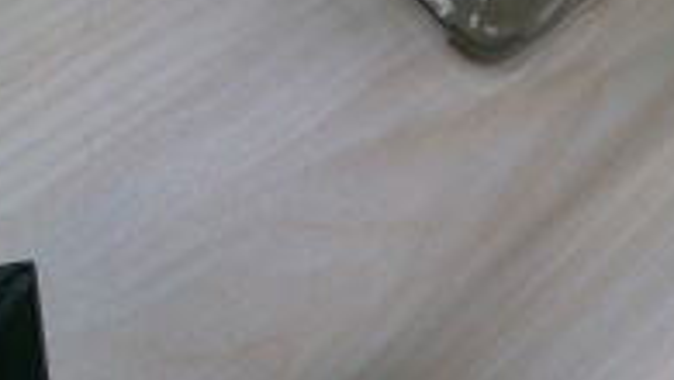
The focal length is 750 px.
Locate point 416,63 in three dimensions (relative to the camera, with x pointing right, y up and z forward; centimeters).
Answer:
(1.8, 2.8, 17.2)

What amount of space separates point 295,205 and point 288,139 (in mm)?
15

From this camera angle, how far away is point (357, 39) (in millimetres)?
173

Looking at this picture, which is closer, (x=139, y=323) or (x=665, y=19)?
(x=139, y=323)

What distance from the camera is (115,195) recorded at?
0.158 meters

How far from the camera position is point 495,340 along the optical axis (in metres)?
0.152

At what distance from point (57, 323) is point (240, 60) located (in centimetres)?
6.9

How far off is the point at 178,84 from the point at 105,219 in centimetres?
3.4

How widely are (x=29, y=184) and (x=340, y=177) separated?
0.065 metres

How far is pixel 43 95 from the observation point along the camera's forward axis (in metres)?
0.165

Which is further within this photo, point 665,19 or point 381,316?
point 665,19

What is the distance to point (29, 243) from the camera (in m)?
0.154

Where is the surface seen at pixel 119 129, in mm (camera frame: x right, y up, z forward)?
(-47, 13, 163)

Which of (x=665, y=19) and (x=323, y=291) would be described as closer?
(x=323, y=291)

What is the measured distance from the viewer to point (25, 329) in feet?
0.279

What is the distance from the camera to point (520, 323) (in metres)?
0.153

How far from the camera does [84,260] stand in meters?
0.153

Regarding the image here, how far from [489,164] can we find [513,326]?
36 millimetres

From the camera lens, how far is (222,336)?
149 millimetres

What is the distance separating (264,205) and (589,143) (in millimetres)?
73

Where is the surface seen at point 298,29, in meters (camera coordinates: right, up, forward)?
(-0.009, 0.036, 0.173)
